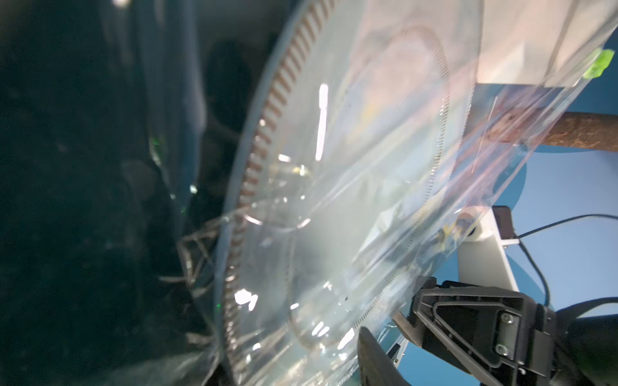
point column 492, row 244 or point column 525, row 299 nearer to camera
point column 525, row 299

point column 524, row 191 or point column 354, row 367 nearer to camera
point column 354, row 367

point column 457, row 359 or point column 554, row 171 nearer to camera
point column 457, row 359

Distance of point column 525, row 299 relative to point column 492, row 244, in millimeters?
around 49 mm

